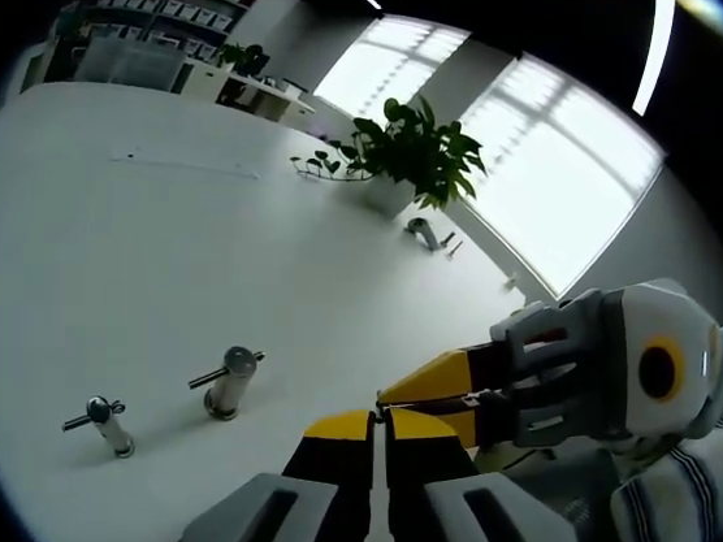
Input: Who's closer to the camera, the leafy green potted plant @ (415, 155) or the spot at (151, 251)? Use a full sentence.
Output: Between the leafy green potted plant @ (415, 155) and the spot at (151, 251), the one more in the foreground is the spot at (151, 251).
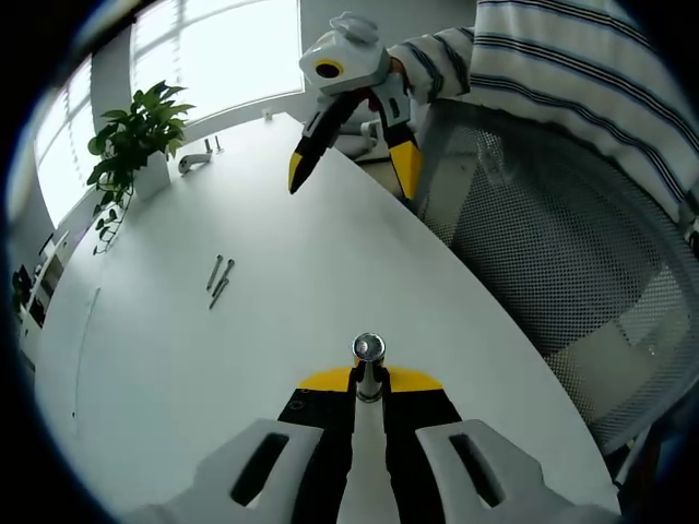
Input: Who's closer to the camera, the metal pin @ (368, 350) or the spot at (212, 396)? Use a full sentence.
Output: Between the metal pin @ (368, 350) and the spot at (212, 396), the one more in the foreground is the metal pin @ (368, 350).
